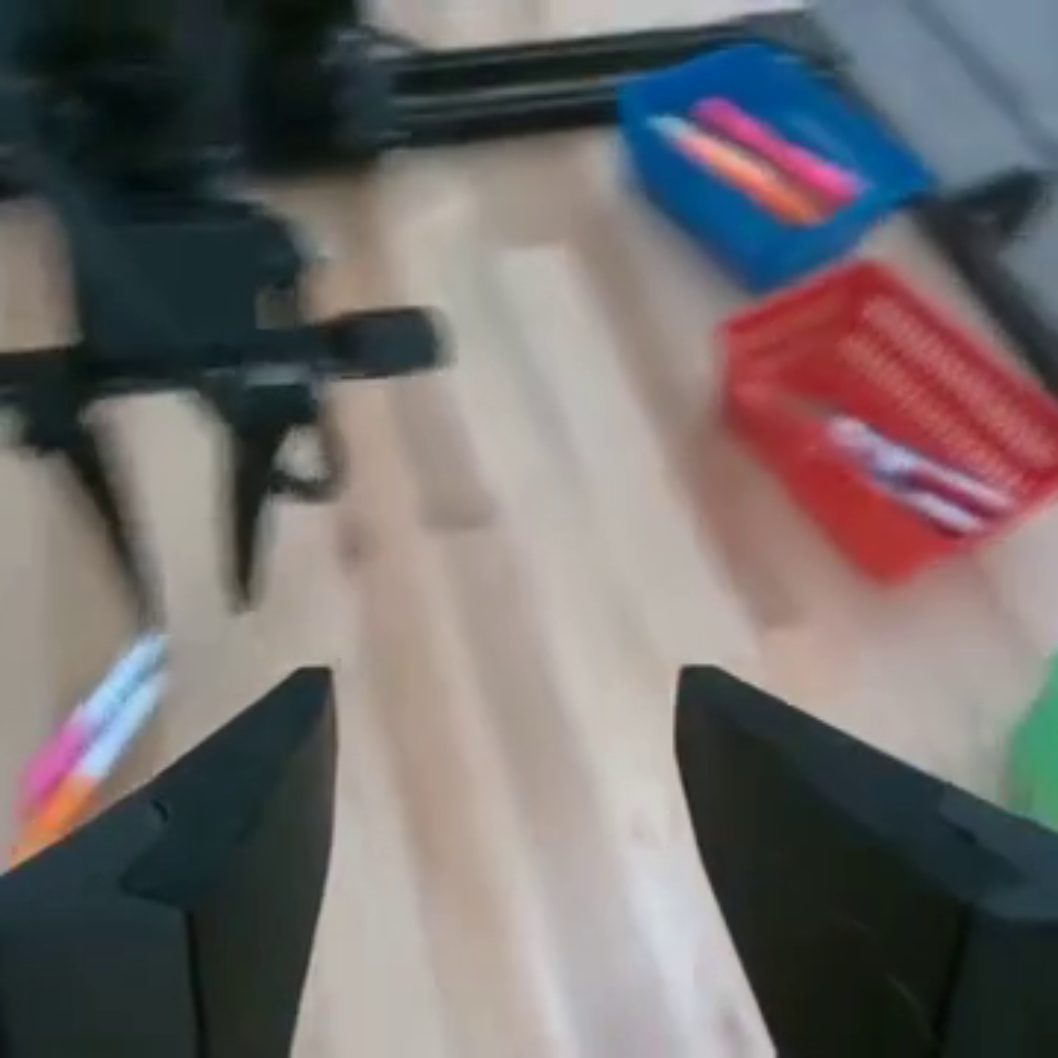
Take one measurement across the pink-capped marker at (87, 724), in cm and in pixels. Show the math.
True span ≈ 8.6 cm
Edge pixels: (21, 799), (164, 639)
Span in pixels = √((164 - 21)² + (799 - 639)²) = 215 px
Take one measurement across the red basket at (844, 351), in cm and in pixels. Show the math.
True span ≈ 11.9 cm
Edge pixels: (802, 504), (971, 336)
Span in pixels = √((971 - 802)² + (504 - 336)²) = 238 px
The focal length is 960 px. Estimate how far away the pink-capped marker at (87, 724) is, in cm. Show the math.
Distance from the camera = focal length · true span / span in pixels = 960 · 8.6 / 215 = 38.4 cm
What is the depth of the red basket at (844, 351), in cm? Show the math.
Distance from the camera = focal length · true span / span in pixels = 960 · 11.9 / 238 = 48.0 cm
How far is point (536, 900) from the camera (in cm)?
36.9
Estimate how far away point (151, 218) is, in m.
0.242
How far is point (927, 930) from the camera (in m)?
0.062
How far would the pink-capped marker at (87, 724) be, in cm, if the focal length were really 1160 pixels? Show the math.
Distance from the camera = focal length · true span / span in pixels = 1160 · 8.6 / 215 = 46.4 cm
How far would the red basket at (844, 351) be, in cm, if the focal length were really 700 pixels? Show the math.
Distance from the camera = focal length · true span / span in pixels = 700 · 11.9 / 238 = 35.0 cm
